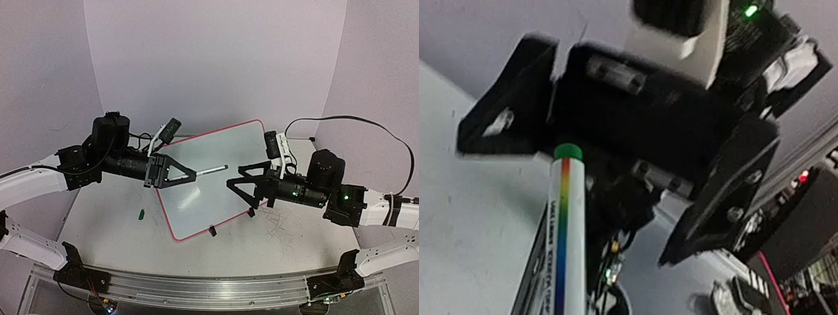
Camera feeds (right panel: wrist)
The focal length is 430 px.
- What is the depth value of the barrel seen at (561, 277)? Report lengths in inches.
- 3.8 inches
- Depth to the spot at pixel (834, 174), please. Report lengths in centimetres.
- 123.7 centimetres
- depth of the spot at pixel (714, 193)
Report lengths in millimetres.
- 154 millimetres
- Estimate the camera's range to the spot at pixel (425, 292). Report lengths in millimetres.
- 403 millimetres
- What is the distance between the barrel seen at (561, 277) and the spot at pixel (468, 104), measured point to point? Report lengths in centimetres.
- 62.8 centimetres
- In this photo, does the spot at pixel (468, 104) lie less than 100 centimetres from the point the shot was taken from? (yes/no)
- yes
